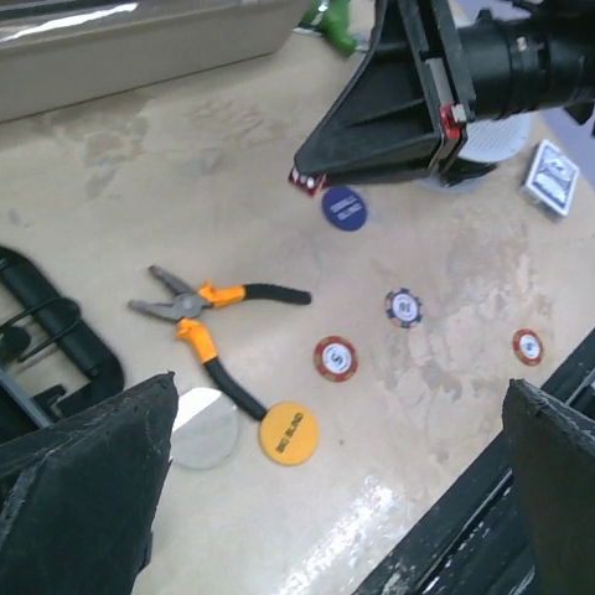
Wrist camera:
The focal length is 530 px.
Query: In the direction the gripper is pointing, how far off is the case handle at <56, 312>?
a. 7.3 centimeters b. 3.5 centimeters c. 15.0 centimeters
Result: c
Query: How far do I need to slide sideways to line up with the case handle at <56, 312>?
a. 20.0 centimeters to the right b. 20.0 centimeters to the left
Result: b
